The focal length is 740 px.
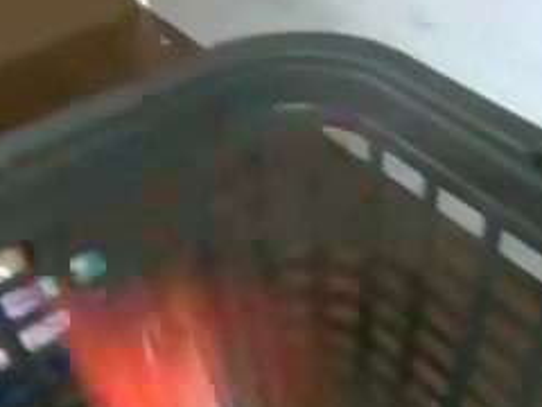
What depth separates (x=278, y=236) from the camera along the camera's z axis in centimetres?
40.1

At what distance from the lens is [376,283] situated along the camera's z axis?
1.293ft

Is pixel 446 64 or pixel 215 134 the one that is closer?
pixel 215 134

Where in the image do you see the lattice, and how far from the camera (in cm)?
(513, 331), 31.8 cm

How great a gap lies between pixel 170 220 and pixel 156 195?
17mm

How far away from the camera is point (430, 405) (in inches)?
15.75

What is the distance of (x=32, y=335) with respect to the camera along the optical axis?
13.56 inches

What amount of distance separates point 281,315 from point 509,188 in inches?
7.01

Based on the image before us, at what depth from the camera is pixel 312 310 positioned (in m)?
0.432

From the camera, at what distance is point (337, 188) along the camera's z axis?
0.379 metres

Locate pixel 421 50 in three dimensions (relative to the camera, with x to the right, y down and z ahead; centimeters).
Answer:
(12.1, -12.1, 60.3)

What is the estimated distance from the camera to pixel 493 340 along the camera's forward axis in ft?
1.092

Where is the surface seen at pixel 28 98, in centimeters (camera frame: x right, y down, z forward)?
(-28.6, -12.2, 88.5)

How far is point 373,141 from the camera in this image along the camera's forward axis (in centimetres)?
34.8

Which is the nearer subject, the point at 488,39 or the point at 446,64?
the point at 488,39

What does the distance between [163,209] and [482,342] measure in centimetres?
16.5

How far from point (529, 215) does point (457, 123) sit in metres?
0.050

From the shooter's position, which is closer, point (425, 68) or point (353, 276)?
point (425, 68)
